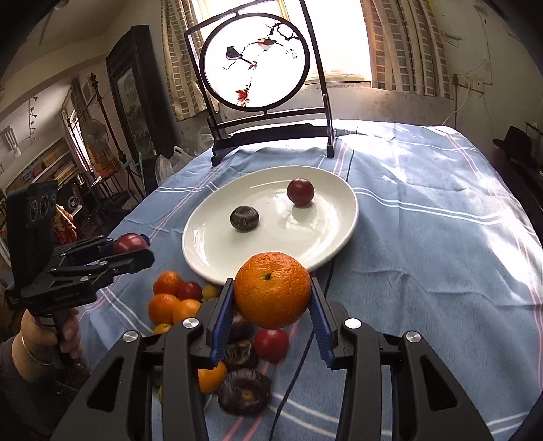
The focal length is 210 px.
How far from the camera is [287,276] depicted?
0.11m

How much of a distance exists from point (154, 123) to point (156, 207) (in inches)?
51.20

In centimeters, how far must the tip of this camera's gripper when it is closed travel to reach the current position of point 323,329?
5.4

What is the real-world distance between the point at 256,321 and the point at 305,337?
10.3 cm

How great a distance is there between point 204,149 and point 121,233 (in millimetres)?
982

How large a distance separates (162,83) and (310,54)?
1.50m

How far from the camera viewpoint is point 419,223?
0.25 m

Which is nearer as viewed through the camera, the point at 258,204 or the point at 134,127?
the point at 258,204

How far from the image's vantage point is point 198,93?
3.353 ft

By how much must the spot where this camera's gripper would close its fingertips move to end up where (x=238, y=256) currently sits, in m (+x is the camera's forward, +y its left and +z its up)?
(0.145, 0.047, 0.002)

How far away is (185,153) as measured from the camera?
1.27m

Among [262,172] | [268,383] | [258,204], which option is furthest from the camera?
[262,172]

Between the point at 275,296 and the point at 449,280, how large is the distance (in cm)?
21.0

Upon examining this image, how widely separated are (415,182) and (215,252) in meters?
0.37

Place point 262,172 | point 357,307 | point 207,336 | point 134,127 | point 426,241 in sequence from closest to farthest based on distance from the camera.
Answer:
point 207,336 → point 357,307 → point 426,241 → point 262,172 → point 134,127

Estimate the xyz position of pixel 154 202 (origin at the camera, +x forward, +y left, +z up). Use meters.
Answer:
(0.484, 0.310, 0.075)

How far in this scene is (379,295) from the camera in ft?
0.59

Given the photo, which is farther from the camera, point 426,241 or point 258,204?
point 258,204

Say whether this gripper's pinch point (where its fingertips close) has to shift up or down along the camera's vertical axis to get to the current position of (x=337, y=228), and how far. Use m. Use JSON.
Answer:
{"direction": "up", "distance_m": 0.040}

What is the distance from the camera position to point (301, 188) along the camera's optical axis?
30.2cm

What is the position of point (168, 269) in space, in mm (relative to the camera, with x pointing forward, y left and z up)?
(288, 160, -59)

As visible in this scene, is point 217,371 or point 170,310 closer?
point 217,371

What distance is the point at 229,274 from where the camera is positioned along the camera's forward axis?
0.827 feet

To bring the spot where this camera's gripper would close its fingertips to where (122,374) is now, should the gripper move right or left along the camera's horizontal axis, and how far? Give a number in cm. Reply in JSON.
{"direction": "left", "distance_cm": 5.0}

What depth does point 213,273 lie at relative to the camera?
24.8 centimetres

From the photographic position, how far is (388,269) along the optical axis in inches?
7.54

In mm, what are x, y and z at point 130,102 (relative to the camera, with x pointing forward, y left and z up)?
(1223, 1227, 1105)
